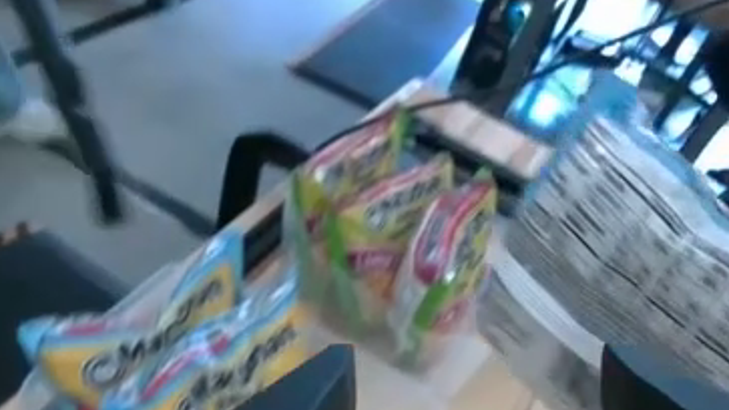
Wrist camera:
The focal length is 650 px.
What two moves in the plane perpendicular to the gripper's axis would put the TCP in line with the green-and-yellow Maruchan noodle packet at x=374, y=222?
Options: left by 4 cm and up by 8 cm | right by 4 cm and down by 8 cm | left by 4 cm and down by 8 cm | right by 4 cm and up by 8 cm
left by 4 cm and down by 8 cm
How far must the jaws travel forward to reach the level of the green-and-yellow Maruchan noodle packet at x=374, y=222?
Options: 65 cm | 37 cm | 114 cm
37 cm
